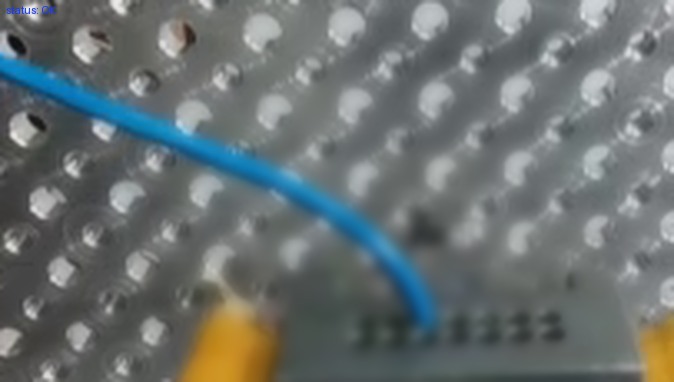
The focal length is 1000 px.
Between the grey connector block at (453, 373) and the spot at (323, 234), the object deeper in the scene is the spot at (323, 234).
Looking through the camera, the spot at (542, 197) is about 25.1 centimeters away.
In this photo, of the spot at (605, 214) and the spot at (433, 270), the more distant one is the spot at (605, 214).
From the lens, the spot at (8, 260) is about 27.0 centimeters away.
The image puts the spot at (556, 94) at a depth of 24.0 centimeters.
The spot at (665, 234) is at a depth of 25.4 centimeters.
